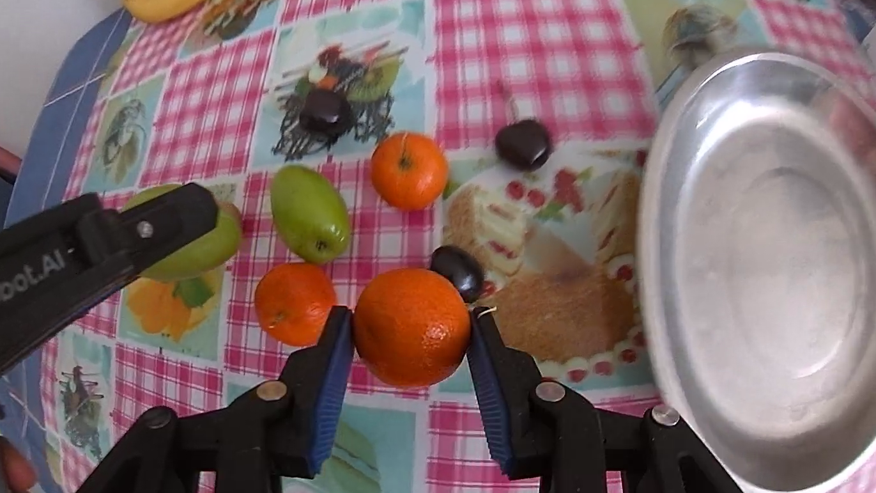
[request] If a horizontal line swept up the image from its bottom edge, which would it touch first, the orange at pixel 410,324 or the green fruit at pixel 307,206?
[reply] The orange.
[request] Which side of the image centre is crowded by the steel plate at pixel 730,313, left or right?
[reply] Right.
[request] Suppose a lens blur is added that grows stronger with distance from the camera. Which of the green fruit at pixel 307,206 or the orange at pixel 410,324 would be more blurred?
[reply] The green fruit.
